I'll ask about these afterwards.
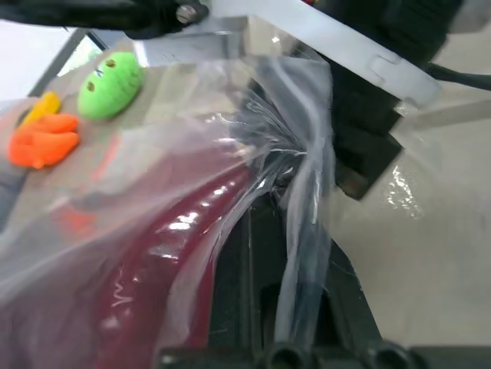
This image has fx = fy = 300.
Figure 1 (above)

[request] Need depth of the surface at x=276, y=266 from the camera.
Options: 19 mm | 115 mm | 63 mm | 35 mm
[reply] 63 mm
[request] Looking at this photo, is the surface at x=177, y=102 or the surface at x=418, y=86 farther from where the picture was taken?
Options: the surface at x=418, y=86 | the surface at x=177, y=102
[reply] the surface at x=177, y=102
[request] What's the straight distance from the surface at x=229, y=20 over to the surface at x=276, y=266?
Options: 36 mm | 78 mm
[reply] 78 mm
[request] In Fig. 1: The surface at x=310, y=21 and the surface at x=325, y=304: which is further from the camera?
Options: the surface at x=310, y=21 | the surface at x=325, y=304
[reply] the surface at x=310, y=21
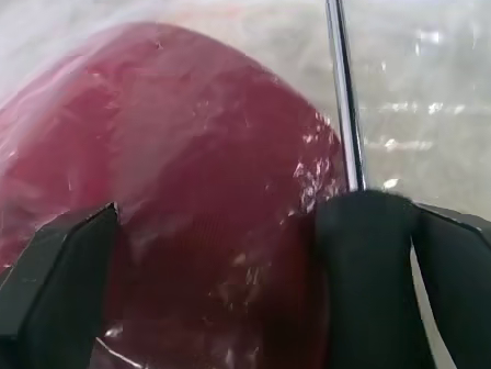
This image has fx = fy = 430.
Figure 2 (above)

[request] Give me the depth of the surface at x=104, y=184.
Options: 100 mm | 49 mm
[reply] 100 mm
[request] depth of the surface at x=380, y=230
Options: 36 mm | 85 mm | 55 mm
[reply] 85 mm
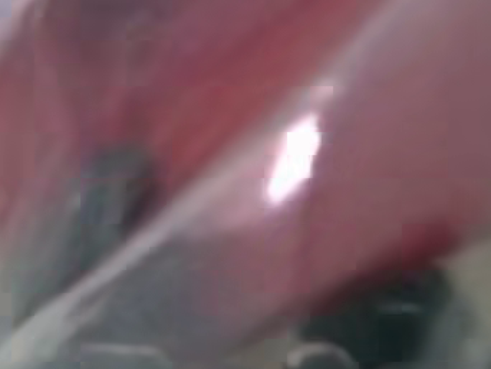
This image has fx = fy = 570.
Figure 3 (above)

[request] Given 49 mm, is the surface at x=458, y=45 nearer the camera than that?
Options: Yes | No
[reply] No
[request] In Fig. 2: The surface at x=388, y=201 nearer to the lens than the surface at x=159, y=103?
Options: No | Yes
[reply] Yes
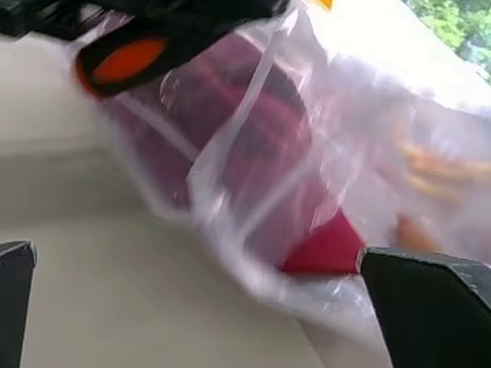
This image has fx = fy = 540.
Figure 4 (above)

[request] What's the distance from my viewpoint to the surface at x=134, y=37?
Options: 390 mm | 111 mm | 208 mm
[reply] 208 mm
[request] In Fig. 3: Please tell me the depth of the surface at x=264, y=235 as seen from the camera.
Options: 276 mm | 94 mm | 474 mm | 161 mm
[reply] 94 mm
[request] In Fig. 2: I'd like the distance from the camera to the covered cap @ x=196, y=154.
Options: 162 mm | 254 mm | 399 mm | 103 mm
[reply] 103 mm
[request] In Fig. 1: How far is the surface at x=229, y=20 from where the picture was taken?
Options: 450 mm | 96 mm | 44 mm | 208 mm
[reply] 96 mm
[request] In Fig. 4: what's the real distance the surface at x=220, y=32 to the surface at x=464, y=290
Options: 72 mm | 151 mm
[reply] 151 mm
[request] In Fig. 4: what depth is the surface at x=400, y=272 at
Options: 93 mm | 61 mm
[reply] 93 mm
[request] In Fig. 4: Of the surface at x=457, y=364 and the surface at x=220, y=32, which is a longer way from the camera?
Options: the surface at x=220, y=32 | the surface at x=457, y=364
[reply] the surface at x=220, y=32
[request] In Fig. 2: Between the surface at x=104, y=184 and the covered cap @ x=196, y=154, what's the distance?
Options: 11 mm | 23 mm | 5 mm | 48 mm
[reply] 23 mm
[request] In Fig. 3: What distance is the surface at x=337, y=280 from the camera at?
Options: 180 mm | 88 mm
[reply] 88 mm
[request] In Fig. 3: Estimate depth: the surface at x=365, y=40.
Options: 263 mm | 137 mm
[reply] 137 mm
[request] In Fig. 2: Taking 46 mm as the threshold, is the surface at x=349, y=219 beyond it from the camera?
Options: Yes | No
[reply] Yes
